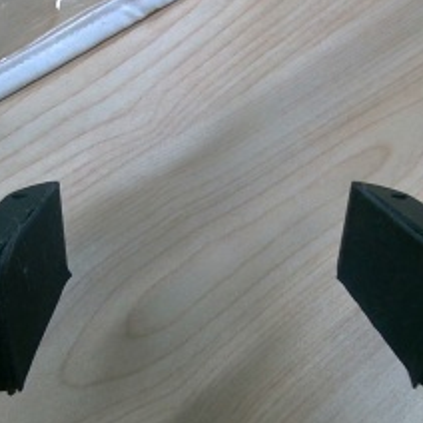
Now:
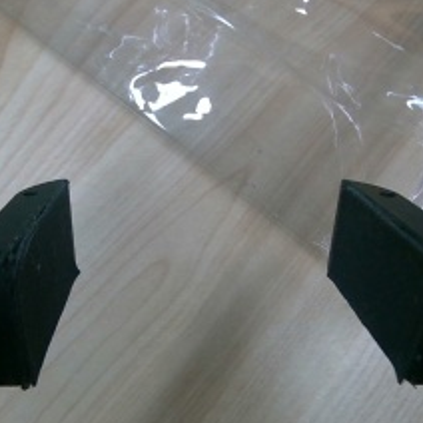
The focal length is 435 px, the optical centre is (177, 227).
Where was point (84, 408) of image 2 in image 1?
[286, 272]
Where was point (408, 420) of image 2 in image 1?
out of view
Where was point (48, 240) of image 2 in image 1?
on the gripper
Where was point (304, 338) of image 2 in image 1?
out of view
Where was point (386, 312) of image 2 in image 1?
on the gripper
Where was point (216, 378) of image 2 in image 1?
out of view
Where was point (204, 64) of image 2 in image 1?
out of view
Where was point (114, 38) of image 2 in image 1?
out of view
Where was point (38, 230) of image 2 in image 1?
on the gripper
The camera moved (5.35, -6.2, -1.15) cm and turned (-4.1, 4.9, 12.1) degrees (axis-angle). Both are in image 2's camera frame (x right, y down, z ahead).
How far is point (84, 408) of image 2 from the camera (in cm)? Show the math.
Match in image 1: (286, 272)
Lens distortion: small
Without the rotation = (286, 272) rotated by (4.1, -4.9, -12.1) degrees = (251, 221)
Shift in y = 221 - 408 = -187 px
Pixels from centre = 221 - 227 = -6 px
Depth = (focal length · move down - pixels from centre · move ahead) / shift = (435 · (-6.2) - (-6) · (-1.15)) / (-187) = (-2697 - 6.9) / (-187) = -2703.9 / (-187) = 14.5 cm
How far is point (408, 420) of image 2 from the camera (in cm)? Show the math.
Match in image 1: out of view, so can't triangulate
Estimated depth ≈ 14.2 cm
